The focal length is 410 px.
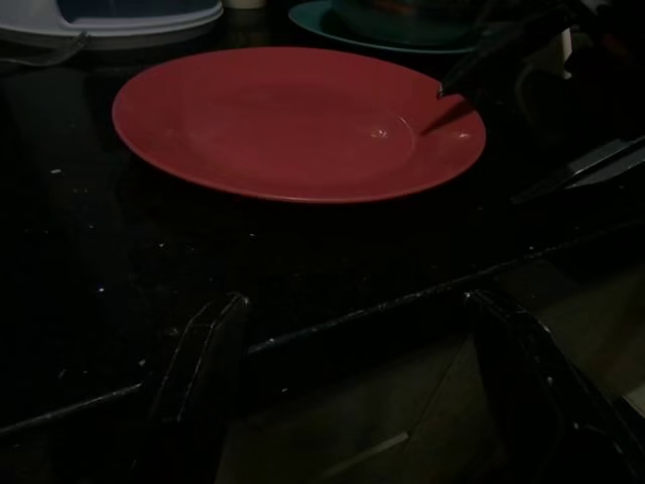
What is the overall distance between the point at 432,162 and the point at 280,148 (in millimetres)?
87

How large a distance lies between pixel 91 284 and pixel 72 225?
4.0cm

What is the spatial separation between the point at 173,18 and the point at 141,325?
354 millimetres

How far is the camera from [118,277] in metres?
0.150

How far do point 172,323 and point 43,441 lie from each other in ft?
0.150

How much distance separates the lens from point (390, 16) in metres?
0.362

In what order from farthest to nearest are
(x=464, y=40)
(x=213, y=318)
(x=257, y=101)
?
(x=464, y=40)
(x=257, y=101)
(x=213, y=318)

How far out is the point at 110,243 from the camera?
0.164m

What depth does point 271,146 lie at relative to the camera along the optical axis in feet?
0.783

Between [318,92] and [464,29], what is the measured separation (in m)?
0.182

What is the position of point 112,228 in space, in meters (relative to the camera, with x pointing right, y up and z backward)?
(-0.091, 0.003, -0.171)

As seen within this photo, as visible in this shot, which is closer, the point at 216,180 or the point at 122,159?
the point at 216,180

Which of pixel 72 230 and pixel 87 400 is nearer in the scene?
pixel 87 400

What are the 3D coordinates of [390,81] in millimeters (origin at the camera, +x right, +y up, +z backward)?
(46, 114, -301)

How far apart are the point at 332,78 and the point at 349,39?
0.101m

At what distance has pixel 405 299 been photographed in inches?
6.19

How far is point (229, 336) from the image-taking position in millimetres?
90

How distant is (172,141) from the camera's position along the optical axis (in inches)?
8.74

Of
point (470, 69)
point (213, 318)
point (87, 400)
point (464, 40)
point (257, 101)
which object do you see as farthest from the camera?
point (464, 40)

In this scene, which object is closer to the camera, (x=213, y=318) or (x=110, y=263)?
(x=213, y=318)

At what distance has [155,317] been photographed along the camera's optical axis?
0.449 ft

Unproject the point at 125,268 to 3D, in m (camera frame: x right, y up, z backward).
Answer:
(-0.077, -0.013, -0.153)

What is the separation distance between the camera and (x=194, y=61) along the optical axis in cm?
29.1
